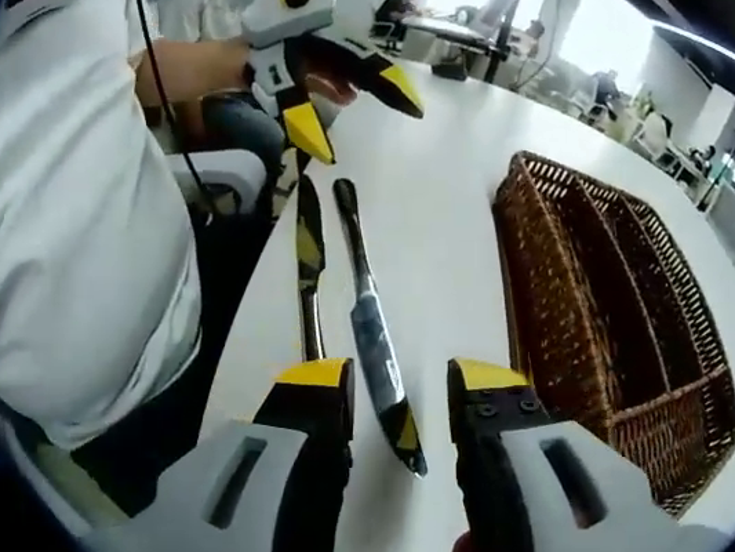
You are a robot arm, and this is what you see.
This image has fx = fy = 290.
In this image, the depth of the point at (x=270, y=69) is roughly 18cm.
Judging by eye, the knife at pixel (x=368, y=313) is 17cm from the camera.
A string stretched from the knife at pixel (x=368, y=313) to the point at (x=355, y=24) would measure 398cm.
